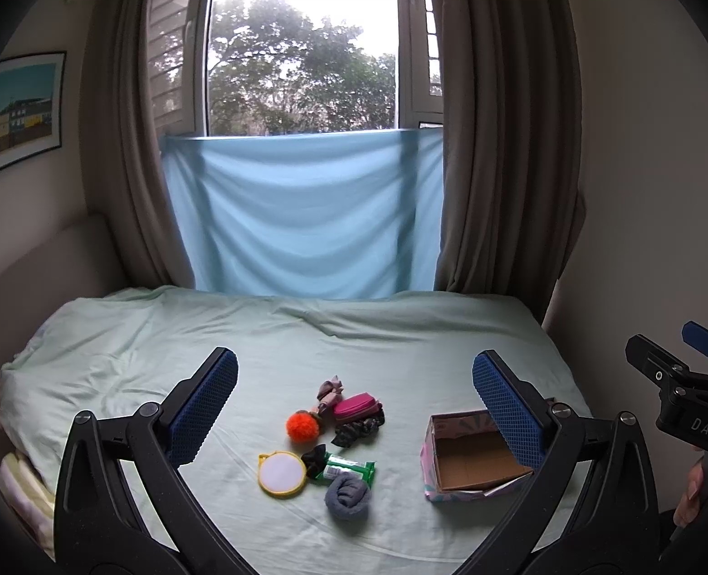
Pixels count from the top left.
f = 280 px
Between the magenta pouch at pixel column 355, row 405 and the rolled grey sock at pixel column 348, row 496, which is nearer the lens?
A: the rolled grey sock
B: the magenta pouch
A: the rolled grey sock

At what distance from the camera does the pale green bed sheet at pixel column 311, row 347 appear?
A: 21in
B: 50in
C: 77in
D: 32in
D: 32in

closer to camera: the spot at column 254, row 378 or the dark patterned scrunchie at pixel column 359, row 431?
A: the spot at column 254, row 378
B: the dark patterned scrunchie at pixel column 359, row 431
B: the dark patterned scrunchie at pixel column 359, row 431

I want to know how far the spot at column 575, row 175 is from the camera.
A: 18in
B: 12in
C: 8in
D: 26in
D: 26in

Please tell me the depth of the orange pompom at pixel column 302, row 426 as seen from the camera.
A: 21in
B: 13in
A: 21in

